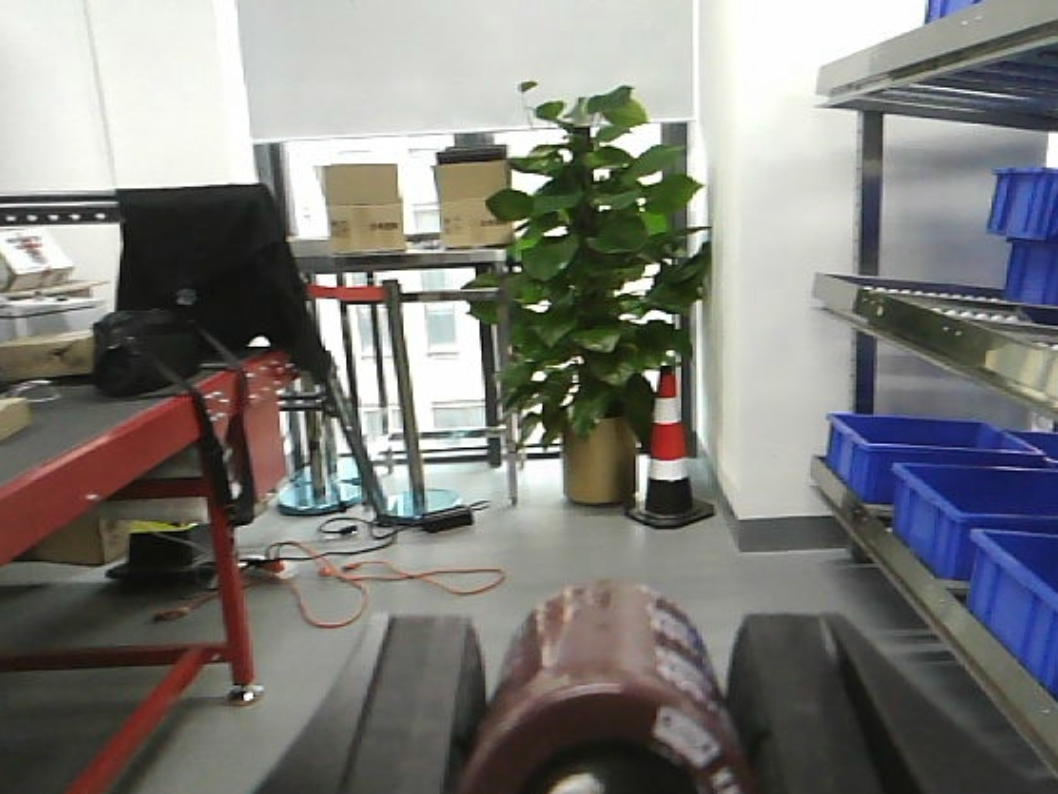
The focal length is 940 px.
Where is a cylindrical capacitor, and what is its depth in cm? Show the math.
Position in the image: (602, 774)
Endpoints: (472, 748), (739, 748)
Span in pixels = 739 - 472 = 267 px
Physical span ≈ 2.5 cm
Depth = focal length × physical span / span in pixels = 940 × 2.5 / 267 = 8.8 cm
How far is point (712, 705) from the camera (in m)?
0.093
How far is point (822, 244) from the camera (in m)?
2.776
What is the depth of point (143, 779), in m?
1.843
